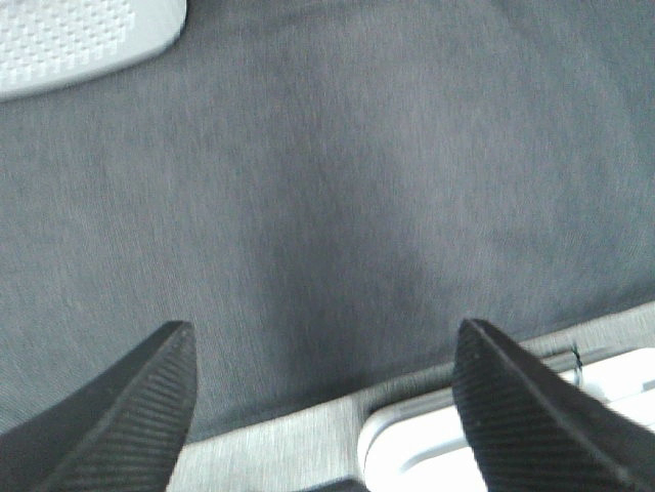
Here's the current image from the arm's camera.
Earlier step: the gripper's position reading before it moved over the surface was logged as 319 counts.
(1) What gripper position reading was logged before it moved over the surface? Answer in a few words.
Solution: 319 counts
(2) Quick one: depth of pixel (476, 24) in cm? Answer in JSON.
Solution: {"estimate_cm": 40.1}
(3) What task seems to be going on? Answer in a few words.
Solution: Unclear; perhaps reaching over a dark cloth
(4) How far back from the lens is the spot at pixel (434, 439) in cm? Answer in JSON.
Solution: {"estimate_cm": 32.5}
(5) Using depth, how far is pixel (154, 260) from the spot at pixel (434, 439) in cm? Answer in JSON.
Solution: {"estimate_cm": 22.4}
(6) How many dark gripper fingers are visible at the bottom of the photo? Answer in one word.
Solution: Two
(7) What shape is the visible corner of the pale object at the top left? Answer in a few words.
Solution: A rounded corner
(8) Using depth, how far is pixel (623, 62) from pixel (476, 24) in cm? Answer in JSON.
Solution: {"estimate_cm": 11.9}
